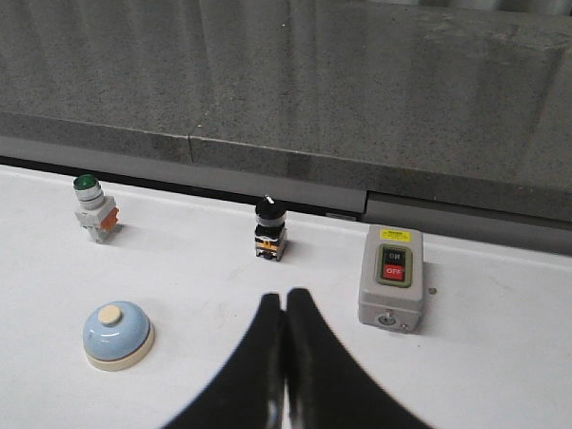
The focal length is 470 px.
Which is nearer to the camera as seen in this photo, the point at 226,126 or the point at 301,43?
the point at 226,126

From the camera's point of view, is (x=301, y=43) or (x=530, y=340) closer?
(x=530, y=340)

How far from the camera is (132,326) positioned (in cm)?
43.2

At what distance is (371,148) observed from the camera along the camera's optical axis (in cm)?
54.9

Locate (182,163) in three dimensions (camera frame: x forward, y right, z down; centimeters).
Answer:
(59.2, -13.2, -6.5)

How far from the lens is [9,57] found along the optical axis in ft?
2.42

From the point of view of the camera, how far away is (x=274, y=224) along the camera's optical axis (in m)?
0.51

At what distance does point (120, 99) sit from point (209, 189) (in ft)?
0.57

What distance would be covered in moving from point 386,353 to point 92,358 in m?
0.27

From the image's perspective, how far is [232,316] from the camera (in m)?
0.48

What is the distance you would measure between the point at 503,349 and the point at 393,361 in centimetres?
10.8

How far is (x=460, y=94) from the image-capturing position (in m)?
0.66

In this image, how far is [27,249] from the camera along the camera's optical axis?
0.55m

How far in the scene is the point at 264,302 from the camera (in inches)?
4.10

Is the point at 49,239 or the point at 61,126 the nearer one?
the point at 49,239

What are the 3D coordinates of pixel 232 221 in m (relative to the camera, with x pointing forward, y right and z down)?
(0.592, -0.067, 0.008)

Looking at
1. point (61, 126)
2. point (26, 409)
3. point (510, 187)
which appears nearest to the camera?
point (26, 409)

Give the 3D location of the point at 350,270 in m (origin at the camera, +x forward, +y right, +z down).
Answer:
(0.532, 0.073, 0.063)

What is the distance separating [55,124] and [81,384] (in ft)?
1.12

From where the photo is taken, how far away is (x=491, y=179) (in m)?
0.51

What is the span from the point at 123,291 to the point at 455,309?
0.35 meters

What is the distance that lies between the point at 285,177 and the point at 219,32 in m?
0.41

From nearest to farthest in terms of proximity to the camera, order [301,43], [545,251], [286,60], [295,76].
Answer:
[545,251] → [295,76] → [286,60] → [301,43]
